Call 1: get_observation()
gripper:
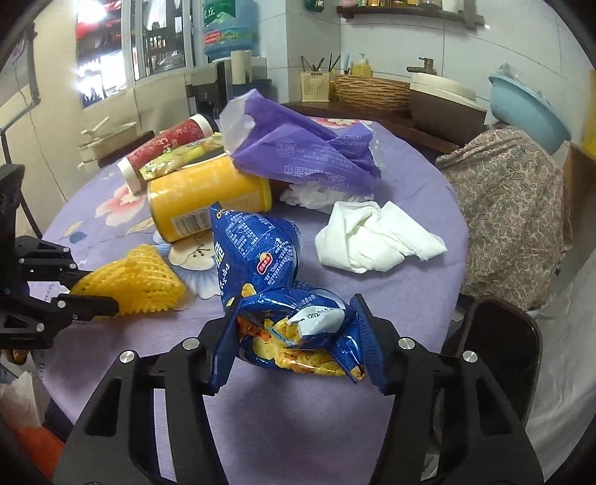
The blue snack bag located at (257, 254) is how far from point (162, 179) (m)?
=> 0.139 m
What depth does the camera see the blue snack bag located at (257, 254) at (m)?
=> 0.121 m
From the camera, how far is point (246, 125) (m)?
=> 0.171 m
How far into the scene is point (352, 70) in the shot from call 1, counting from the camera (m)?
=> 0.928 m
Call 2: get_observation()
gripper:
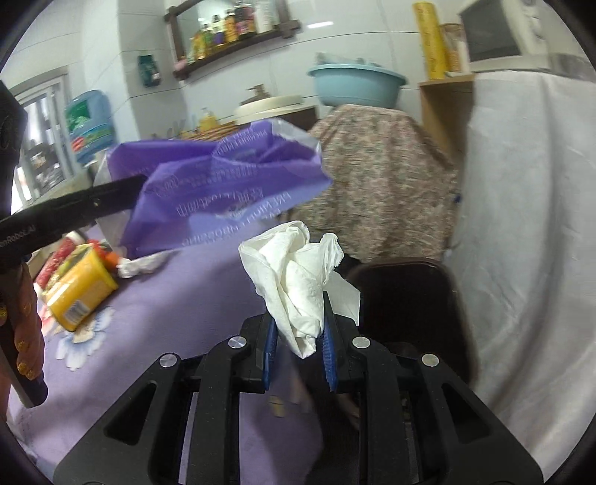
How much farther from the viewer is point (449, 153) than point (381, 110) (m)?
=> 0.329 m
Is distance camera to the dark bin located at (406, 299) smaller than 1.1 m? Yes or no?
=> yes
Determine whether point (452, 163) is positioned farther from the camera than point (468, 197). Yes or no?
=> yes
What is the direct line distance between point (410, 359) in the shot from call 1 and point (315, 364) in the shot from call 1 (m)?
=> 0.046 m
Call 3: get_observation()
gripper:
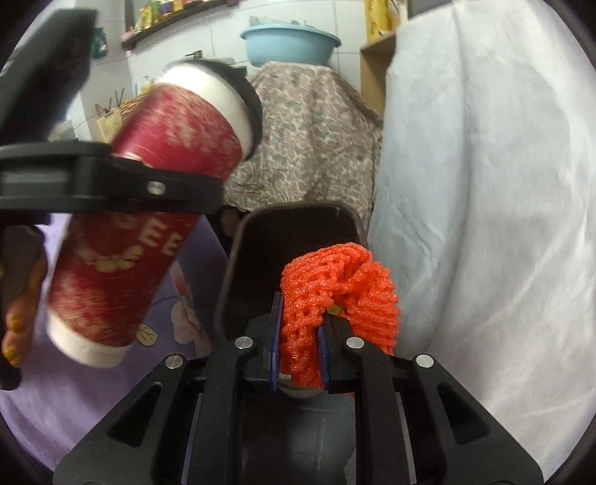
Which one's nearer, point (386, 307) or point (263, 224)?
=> point (386, 307)
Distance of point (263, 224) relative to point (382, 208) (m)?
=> 0.232 m
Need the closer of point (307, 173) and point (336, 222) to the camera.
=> point (336, 222)
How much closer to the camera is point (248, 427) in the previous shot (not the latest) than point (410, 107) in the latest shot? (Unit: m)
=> 0.120 m
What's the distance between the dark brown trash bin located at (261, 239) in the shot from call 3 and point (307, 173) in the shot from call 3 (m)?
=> 0.335 m
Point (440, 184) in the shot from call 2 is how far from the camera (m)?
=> 0.612 m
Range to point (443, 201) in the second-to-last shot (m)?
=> 0.624 m
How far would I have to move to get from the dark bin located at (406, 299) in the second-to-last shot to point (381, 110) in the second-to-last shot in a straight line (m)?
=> 0.510 m
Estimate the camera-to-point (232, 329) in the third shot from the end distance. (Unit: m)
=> 0.093 m
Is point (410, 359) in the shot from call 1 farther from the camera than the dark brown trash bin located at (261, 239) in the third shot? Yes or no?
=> no
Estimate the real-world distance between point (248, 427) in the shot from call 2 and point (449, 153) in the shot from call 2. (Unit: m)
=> 1.221 m
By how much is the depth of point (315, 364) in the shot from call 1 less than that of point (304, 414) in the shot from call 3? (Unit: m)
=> 0.401 m
